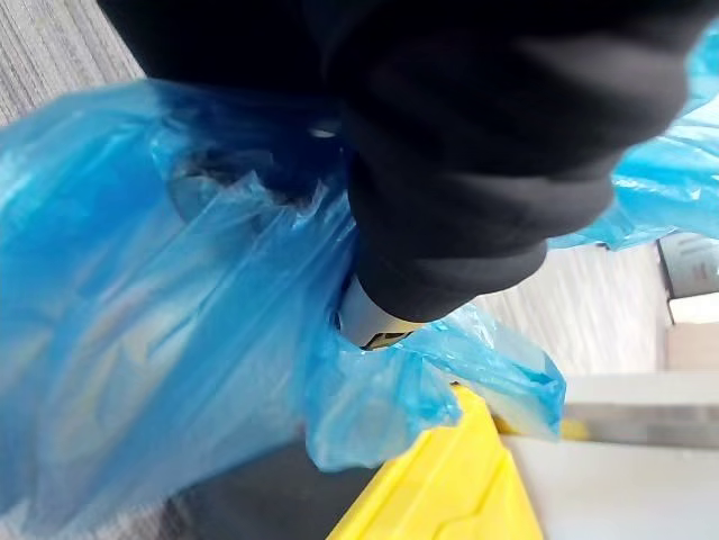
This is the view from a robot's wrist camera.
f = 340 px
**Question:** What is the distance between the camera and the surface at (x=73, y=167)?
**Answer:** Close to 10.9 cm.

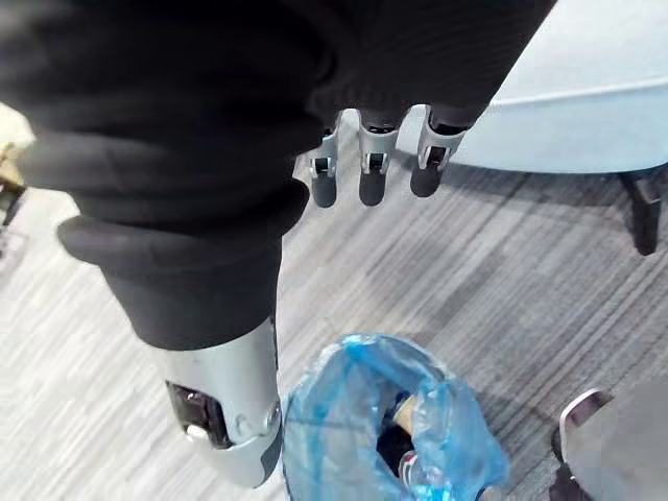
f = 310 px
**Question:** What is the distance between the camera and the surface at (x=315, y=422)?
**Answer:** Close to 43.4 cm.

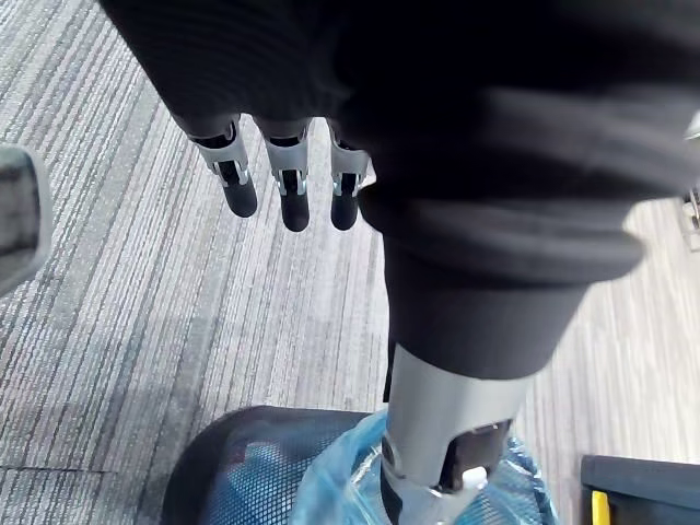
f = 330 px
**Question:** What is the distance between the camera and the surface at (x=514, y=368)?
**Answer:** Close to 7.2 cm.

